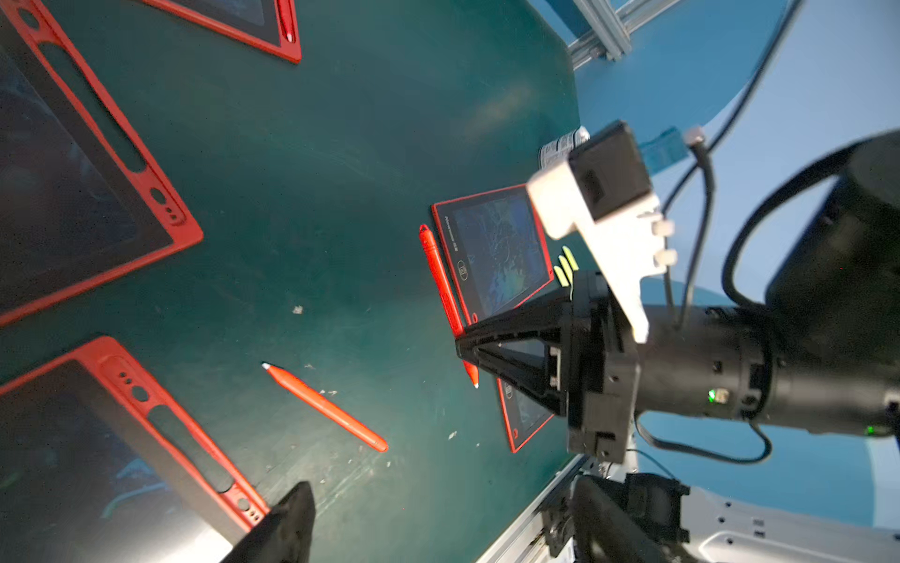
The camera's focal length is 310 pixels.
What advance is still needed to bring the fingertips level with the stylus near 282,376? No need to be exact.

0.11 meters

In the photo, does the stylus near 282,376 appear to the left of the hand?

yep

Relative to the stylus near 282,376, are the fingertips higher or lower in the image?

lower

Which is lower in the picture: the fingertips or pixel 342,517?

pixel 342,517

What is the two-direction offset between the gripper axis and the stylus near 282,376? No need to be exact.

left 0.11 meters; down 0.05 meters

